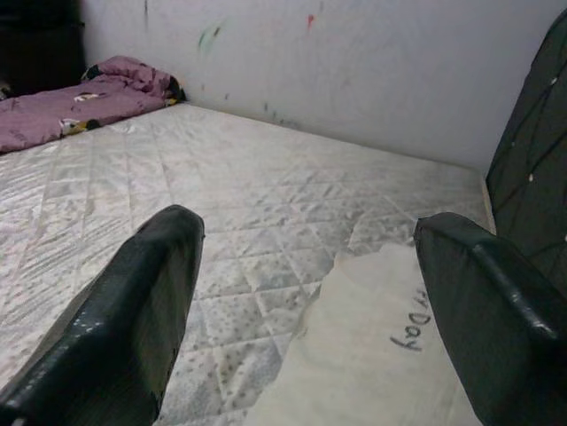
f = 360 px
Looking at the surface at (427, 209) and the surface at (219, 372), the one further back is the surface at (427, 209).
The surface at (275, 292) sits 64.4 cm from the camera.
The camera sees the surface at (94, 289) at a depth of 6.1 cm.
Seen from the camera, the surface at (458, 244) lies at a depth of 7.9 cm.
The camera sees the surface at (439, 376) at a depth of 33.7 cm.
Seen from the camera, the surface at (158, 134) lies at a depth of 123.3 cm.
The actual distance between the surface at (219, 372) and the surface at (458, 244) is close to 49.2 cm.
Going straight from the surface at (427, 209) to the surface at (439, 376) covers 67.8 cm.
